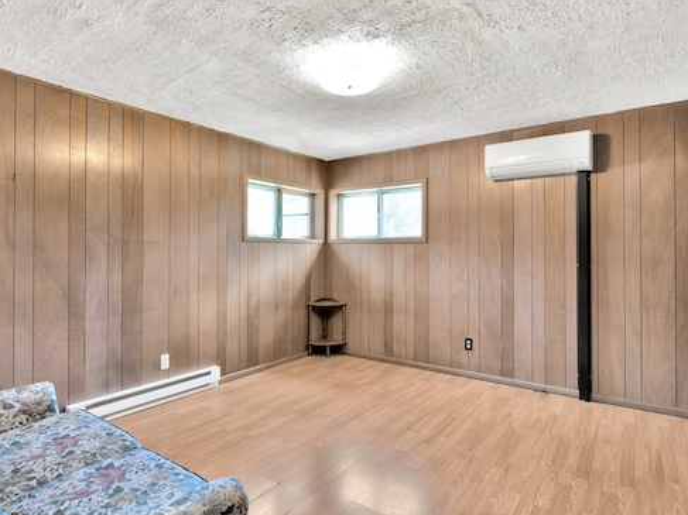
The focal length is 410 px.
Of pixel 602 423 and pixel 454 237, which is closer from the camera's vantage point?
pixel 602 423

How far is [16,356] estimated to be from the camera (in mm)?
2491

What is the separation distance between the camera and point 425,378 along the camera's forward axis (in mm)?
3989

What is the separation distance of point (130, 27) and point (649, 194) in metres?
3.64

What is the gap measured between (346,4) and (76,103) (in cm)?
208

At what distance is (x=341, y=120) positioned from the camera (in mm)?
3443

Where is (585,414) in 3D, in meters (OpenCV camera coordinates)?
(1.78, 1.15, 3.17)

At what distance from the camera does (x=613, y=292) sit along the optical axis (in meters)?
3.35

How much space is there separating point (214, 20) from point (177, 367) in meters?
2.67

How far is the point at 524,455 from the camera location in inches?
99.7

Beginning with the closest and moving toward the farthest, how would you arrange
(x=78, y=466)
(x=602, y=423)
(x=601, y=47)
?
(x=78, y=466) → (x=601, y=47) → (x=602, y=423)

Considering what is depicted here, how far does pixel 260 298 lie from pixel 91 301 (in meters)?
1.64

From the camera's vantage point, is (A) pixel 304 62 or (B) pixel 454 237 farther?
(B) pixel 454 237

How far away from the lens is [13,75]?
7.88 feet

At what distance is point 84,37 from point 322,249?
334 centimetres

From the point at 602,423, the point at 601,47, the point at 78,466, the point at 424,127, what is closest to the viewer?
the point at 78,466

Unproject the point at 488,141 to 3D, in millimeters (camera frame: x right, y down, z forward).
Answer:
(1342, -1091, 3872)

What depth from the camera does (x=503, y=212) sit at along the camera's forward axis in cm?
381

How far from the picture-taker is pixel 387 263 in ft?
14.9

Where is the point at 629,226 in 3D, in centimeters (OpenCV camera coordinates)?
(220, -25, 327)

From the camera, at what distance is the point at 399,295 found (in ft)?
14.7

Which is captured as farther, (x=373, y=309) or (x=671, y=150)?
(x=373, y=309)

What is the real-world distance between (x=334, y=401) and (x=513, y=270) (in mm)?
1957
